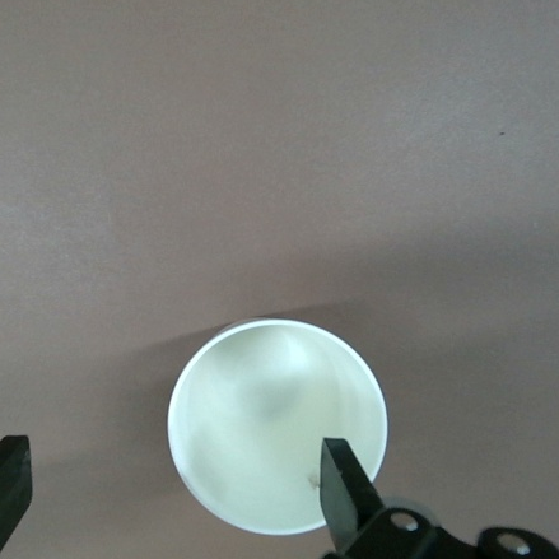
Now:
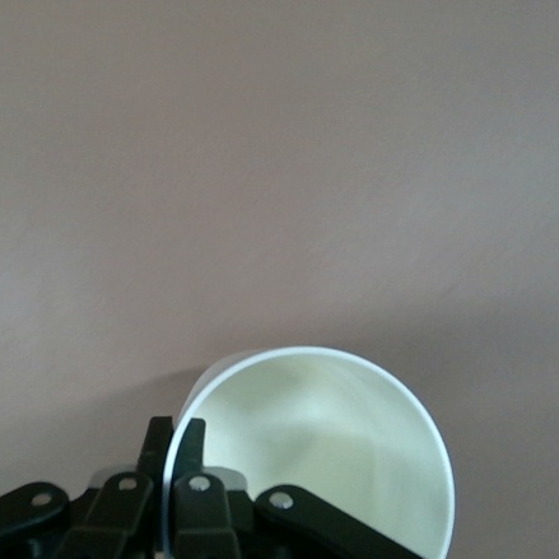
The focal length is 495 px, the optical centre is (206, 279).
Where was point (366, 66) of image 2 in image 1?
out of view
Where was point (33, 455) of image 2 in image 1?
[107, 301]
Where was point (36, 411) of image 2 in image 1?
[107, 262]
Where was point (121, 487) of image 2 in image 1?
on the gripper
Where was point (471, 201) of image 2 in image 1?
[529, 39]
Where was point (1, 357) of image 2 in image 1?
[71, 213]
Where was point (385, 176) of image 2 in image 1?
[439, 17]
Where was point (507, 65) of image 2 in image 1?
out of view
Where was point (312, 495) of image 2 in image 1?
on the gripper
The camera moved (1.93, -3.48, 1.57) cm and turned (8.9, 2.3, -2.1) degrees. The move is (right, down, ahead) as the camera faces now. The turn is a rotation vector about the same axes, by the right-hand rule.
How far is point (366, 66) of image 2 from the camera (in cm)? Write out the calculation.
Match in image 1: out of view, so can't triangulate
Depth ~ 25.6 cm
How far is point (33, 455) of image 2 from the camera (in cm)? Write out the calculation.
Match in image 1: (107, 301)
Lens distortion: small
With the camera's turn undone = (107, 301) rotated by (-8.9, -2.3, 2.1) degrees = (82, 376)
Shift in y = 376 - 455 = -79 px
Pixels from centre = 376 - 279 = 97 px
Depth = (focal length * move down - pixels from centre * move ahead) / shift = (495 * (-3.48) - 97 * 1.57) / (-79) = (-1722.6 - 152.29) / (-79) = -1874.89 / (-79) = 23.7 cm
